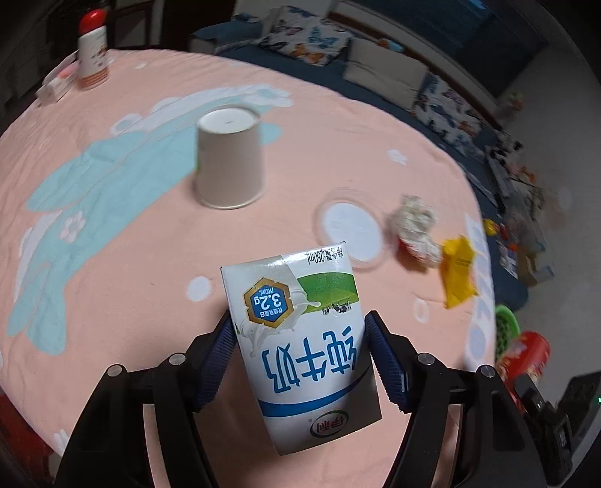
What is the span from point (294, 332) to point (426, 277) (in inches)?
9.17

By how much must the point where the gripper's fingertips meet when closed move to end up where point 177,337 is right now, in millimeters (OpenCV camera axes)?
(-97, 30, 26)

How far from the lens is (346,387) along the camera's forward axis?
9.7cm

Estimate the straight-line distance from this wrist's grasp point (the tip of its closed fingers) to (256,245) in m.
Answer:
0.099

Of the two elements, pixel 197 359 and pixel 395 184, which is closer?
pixel 197 359

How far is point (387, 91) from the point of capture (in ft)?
4.244

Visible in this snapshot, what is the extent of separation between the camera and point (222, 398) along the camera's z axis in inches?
5.83

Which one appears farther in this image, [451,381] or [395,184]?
[395,184]

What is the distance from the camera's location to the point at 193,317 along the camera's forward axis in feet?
0.550

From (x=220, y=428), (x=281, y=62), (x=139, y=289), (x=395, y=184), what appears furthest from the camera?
(x=281, y=62)

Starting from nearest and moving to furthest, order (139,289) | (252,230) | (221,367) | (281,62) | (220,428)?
(221,367) → (220,428) → (139,289) → (252,230) → (281,62)

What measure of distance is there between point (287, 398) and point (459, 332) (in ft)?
0.917

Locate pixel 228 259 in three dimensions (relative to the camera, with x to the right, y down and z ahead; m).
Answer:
(-0.063, 0.003, 0.196)

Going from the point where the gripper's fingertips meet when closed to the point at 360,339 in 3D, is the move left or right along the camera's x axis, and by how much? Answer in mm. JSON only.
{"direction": "right", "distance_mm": 29}

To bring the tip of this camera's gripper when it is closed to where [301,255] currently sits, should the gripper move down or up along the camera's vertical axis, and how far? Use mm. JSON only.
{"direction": "up", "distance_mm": 35}

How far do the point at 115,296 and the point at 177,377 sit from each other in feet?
0.490

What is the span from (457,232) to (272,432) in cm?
39.7

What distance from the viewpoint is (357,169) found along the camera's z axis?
11.85 inches

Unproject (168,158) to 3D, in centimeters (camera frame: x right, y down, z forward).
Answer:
(-15.3, -11.3, 22.2)

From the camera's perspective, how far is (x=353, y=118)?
1.192ft

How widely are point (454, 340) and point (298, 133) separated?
0.356 metres

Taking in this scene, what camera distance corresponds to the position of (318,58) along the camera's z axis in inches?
45.80

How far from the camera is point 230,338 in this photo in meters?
0.097

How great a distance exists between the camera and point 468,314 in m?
0.269

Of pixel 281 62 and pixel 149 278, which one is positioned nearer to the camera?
pixel 149 278

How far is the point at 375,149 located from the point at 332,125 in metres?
0.080

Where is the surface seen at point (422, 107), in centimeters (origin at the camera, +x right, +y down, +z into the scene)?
(94.1, -113.6, 132.6)
